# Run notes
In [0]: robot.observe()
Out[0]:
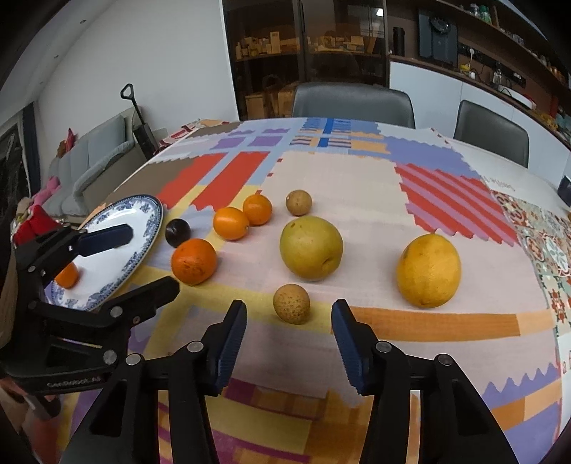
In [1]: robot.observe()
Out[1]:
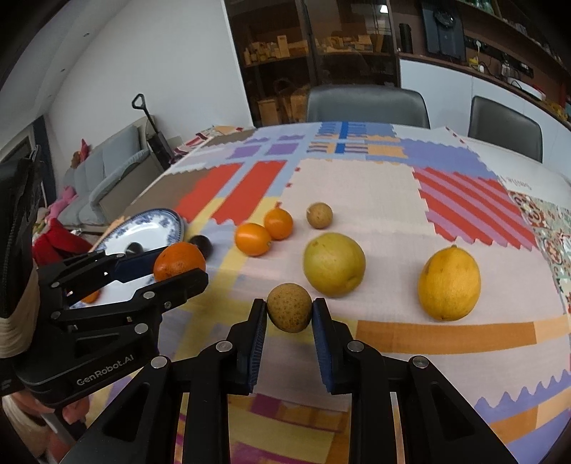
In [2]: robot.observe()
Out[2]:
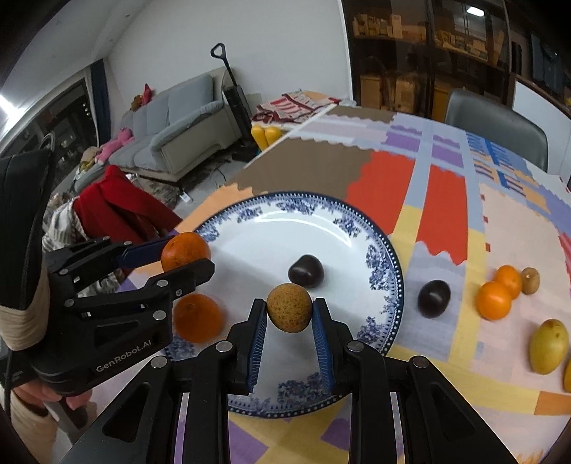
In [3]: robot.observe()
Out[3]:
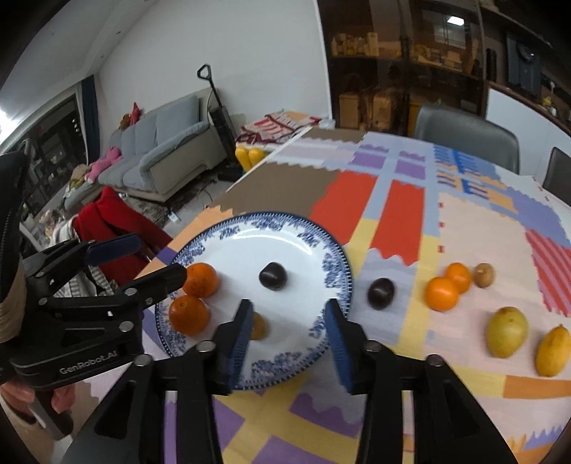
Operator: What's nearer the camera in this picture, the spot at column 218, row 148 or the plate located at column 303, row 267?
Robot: The plate located at column 303, row 267.
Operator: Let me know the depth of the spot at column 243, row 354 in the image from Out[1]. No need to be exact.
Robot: Approximately 7 cm.
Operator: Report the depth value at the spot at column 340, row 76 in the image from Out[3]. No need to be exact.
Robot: Approximately 95 cm.
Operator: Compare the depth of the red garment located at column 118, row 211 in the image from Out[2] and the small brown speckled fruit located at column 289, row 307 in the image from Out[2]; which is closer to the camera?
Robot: The small brown speckled fruit.
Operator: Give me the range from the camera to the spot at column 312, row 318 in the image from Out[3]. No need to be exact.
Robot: Approximately 19 cm.
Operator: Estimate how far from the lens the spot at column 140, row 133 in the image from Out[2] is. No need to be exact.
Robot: Approximately 236 cm.
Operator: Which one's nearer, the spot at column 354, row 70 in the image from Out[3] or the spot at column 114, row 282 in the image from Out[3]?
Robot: The spot at column 114, row 282 in the image from Out[3].
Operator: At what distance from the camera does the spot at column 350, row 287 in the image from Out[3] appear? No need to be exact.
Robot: Approximately 20 cm.
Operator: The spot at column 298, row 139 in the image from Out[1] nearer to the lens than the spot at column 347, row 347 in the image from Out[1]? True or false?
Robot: False.
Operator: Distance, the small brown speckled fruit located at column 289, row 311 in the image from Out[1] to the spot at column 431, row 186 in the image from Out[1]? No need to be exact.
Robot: Approximately 29 cm.
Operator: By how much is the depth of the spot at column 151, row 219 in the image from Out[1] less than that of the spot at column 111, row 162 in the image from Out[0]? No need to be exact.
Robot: 101 cm.
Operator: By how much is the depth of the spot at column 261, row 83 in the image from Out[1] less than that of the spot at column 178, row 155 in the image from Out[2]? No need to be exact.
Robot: 43 cm.
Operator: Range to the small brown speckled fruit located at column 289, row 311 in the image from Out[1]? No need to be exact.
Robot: Approximately 11 cm.
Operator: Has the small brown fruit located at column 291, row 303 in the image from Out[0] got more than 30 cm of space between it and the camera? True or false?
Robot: False.
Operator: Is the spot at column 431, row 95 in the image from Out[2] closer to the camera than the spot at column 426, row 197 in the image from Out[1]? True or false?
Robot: False.
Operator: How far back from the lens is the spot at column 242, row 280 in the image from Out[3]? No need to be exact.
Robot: Approximately 24 cm.
